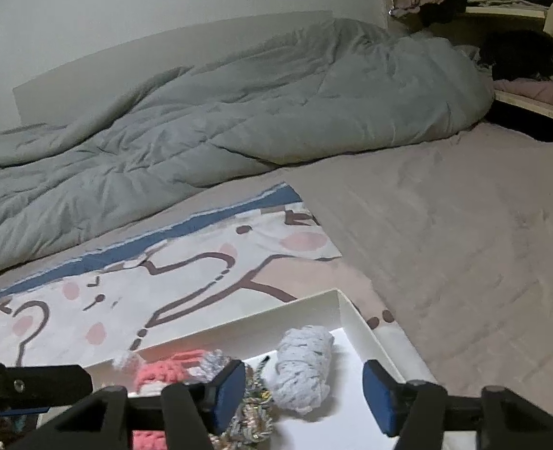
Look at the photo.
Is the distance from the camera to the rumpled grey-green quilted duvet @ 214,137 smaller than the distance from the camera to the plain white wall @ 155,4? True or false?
True.
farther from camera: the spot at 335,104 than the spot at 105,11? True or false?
False.
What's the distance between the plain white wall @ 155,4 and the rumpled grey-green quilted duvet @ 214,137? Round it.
~0.68 m.
